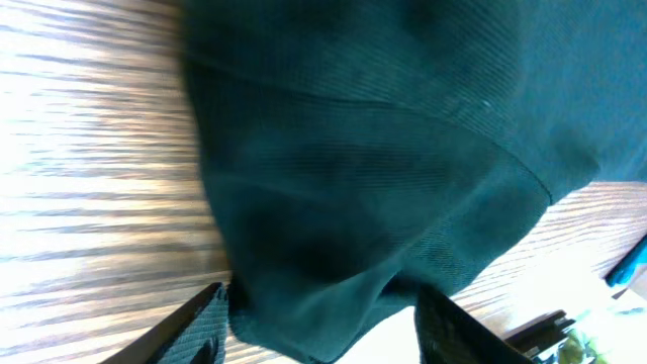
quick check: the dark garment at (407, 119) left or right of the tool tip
right

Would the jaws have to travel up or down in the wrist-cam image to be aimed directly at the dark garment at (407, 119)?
up

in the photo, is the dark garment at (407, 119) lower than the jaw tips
no

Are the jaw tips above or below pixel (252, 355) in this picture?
above

